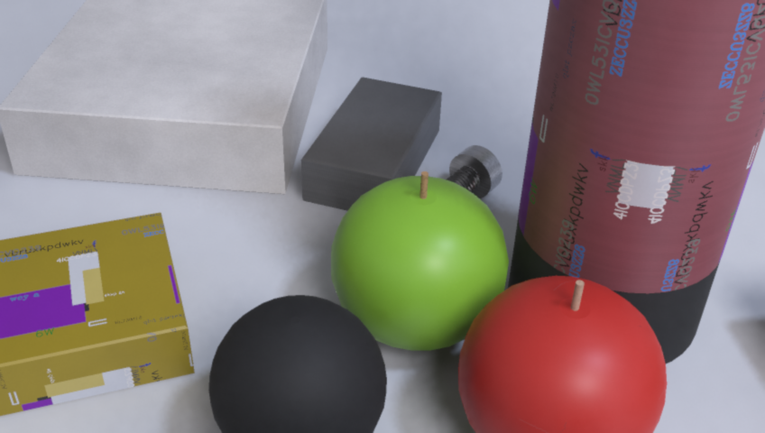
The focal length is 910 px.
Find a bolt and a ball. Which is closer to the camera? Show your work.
Bolt: pixel (475, 170), depth: about 41.0 cm
Ball: pixel (298, 371), depth: about 26.4 cm
Compare the depths: 26.4 < 41.0
Answer: ball
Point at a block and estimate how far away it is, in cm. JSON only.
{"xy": [370, 142], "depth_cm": 41.2}
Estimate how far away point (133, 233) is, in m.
0.356
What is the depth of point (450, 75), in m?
0.514
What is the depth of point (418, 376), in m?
0.333
